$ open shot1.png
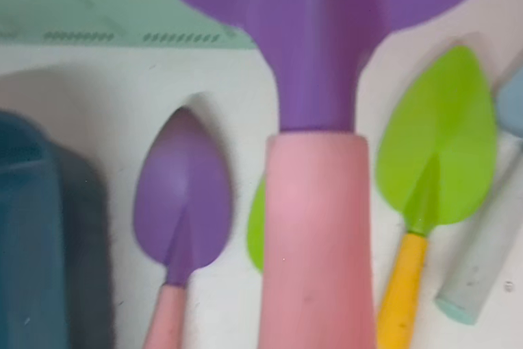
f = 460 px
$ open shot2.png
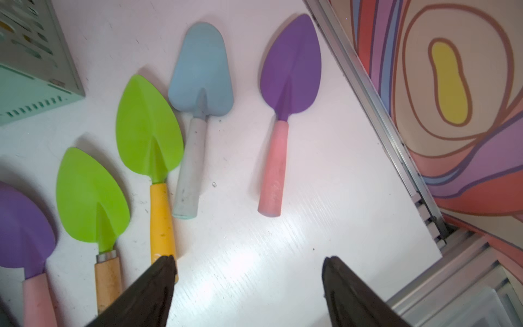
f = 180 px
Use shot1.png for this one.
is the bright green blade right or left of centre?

right

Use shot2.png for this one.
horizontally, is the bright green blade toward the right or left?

left

